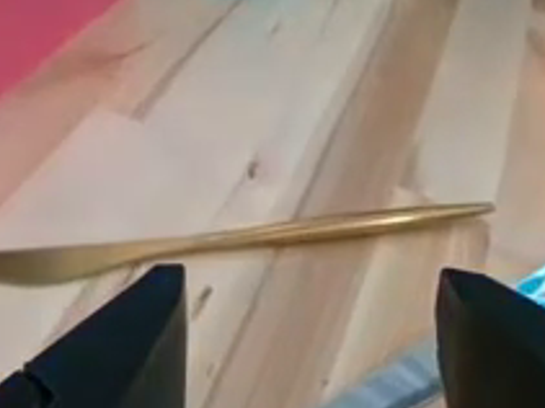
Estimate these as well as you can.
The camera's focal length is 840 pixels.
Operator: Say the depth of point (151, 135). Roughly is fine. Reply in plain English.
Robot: Seen from the camera, point (151, 135) lies at a depth of 14 in.
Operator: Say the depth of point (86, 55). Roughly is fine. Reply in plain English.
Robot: Seen from the camera, point (86, 55) lies at a depth of 15 in.
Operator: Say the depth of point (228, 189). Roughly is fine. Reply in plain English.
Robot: Seen from the camera, point (228, 189) lies at a depth of 13 in.
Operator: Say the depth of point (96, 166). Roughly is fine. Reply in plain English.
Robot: Seen from the camera, point (96, 166) lies at a depth of 13 in.
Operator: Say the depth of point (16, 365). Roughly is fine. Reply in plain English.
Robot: Seen from the camera, point (16, 365) lies at a depth of 10 in.
